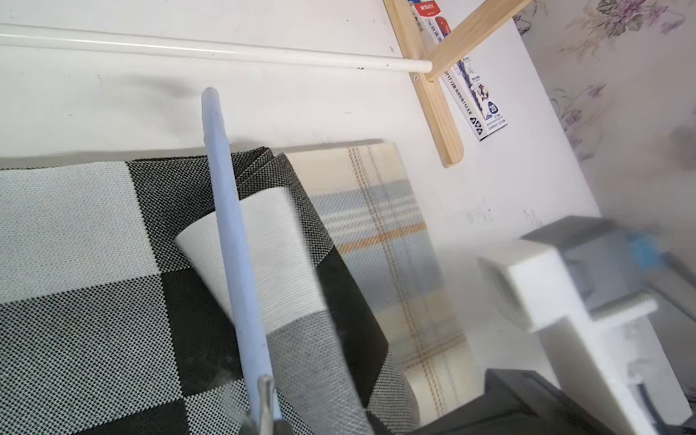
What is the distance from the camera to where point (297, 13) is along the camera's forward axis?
1.335 feet

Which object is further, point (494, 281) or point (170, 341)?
point (170, 341)

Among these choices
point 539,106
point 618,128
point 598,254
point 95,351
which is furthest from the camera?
point 618,128

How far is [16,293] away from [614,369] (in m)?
0.281

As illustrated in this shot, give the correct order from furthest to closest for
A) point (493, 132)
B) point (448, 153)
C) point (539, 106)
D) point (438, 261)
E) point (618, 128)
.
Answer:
1. point (618, 128)
2. point (539, 106)
3. point (493, 132)
4. point (448, 153)
5. point (438, 261)

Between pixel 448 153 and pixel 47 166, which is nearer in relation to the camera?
pixel 47 166

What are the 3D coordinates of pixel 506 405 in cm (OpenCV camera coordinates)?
(7.3, 8.5, 20.6)

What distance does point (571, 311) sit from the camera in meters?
0.165

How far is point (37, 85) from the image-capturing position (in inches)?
9.22

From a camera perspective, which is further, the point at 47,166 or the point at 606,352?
the point at 47,166

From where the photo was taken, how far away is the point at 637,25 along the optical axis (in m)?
0.660

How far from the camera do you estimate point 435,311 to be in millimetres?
376

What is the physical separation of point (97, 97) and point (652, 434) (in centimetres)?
35.3

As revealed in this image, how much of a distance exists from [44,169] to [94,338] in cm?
10.3

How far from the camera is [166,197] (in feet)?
0.797

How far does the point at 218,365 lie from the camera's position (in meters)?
0.233

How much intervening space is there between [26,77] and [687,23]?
78.8 centimetres

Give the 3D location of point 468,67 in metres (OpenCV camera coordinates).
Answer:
(0.144, -0.177, 0.530)

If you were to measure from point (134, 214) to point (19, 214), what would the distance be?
0.213 feet

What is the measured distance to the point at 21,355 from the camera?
0.174m

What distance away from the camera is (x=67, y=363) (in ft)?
0.606

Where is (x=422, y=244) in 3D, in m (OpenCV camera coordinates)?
(0.067, 0.025, 0.395)

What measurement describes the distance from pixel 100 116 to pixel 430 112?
347 mm
